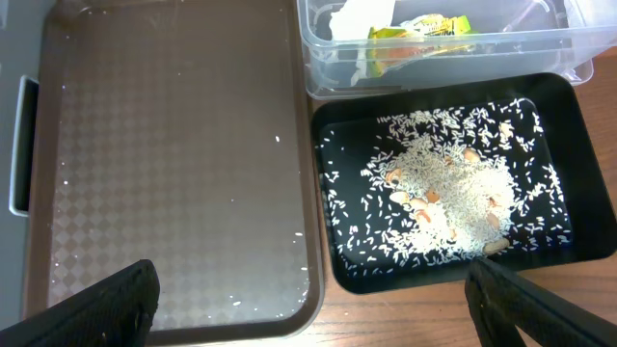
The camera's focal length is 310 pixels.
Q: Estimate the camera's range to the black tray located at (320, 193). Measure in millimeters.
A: It's roughly 329 mm from the lens.
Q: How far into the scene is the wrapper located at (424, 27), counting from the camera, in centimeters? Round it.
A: It's about 34 cm away.
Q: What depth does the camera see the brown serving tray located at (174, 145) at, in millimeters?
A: Somewhere near 349 mm.
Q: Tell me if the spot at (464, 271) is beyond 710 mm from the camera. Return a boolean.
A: false
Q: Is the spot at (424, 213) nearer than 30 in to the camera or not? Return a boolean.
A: true
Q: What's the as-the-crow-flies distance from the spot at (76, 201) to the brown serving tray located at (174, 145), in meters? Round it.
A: They're about 0.12 m apart.
